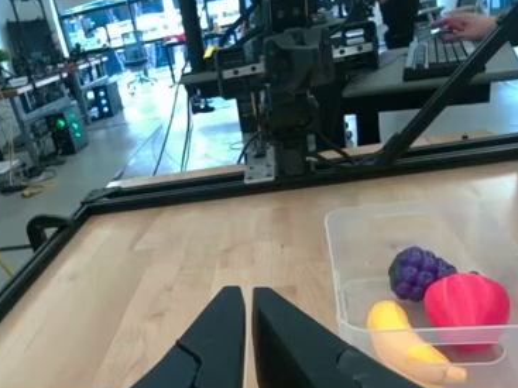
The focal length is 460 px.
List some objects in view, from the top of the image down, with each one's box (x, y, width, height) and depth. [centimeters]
1. black computer monitor: [6, 18, 52, 41]; 471.3 cm
2. office chair: [123, 31, 32, 64]; 492.7 cm
3. black keyboard: [404, 37, 70, 45]; 102.5 cm
4. purple toy grapes: [388, 247, 69, 55]; 39.0 cm
5. red toy pepper: [425, 274, 85, 77]; 34.3 cm

